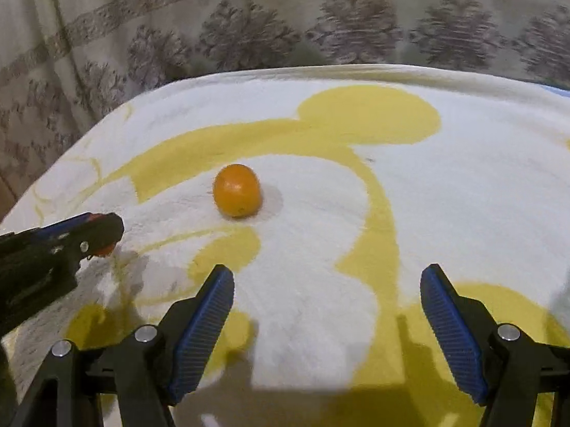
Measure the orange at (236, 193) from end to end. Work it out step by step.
True size ≈ 4.0 cm
Opposite edges: (230, 164), (242, 217)
Size in pixels = √((242 − 230)² + (217 − 164)²) = 54 px
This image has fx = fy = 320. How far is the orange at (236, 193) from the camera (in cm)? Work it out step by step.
Depth = focal length × true size / size in pixels = 320 × 4.0 / 54 = 23.7 cm
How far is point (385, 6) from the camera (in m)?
0.386
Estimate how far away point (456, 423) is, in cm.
10.9
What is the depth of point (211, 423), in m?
0.121
